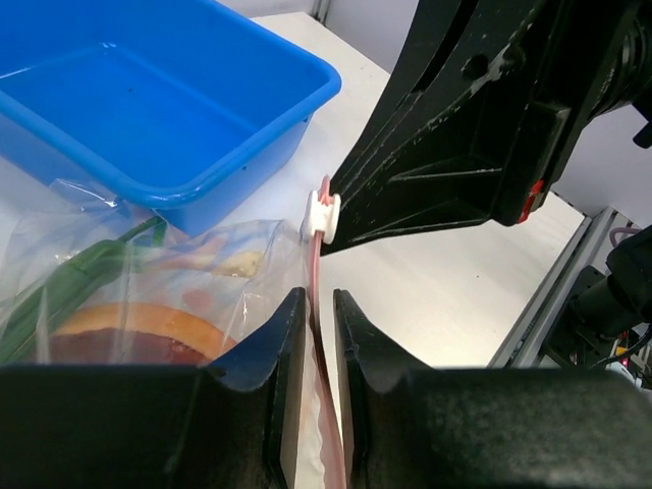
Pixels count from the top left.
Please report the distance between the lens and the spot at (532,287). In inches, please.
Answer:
20.7
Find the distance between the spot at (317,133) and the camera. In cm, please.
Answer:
59.4
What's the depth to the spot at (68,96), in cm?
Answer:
48.9
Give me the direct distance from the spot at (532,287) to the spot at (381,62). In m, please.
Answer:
0.594
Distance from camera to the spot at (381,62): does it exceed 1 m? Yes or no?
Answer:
No.
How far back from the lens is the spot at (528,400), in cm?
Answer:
3.2
